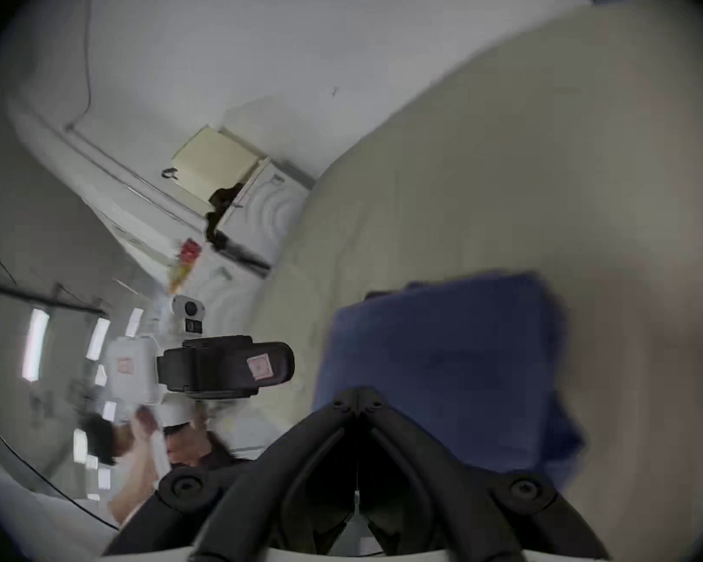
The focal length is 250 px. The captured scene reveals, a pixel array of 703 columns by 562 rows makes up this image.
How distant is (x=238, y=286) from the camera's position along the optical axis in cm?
110.7

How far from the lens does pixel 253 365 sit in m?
0.167

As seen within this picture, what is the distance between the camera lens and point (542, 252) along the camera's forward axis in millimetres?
152

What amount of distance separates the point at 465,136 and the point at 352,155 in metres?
0.791

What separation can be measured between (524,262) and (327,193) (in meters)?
0.876

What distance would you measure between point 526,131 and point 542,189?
0.359 ft

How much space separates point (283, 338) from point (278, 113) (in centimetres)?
123.7

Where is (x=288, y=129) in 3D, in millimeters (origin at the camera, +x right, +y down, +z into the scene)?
(-369, -871, 1218)

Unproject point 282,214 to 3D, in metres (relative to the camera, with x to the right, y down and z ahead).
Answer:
(-0.388, -0.371, 1.315)

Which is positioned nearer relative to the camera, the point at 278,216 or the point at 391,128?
the point at 391,128

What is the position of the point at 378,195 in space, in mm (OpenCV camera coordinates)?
(53, -175, 476)

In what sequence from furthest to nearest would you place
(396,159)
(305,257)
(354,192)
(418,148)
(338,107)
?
(338,107), (305,257), (354,192), (396,159), (418,148)

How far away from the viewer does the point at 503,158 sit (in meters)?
0.227

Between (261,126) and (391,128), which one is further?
(261,126)

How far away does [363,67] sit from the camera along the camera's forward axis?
30.97 inches

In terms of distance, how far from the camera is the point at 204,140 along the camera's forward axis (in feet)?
3.879

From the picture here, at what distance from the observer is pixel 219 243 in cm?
110.9

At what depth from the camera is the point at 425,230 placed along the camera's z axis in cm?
29.4

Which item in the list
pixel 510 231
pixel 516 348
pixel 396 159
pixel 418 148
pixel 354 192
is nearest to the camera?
pixel 516 348

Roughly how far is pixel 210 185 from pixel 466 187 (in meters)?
1.396

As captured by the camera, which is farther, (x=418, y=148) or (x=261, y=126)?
(x=261, y=126)

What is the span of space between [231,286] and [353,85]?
3.614ft

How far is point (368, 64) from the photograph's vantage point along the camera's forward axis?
0.772 metres
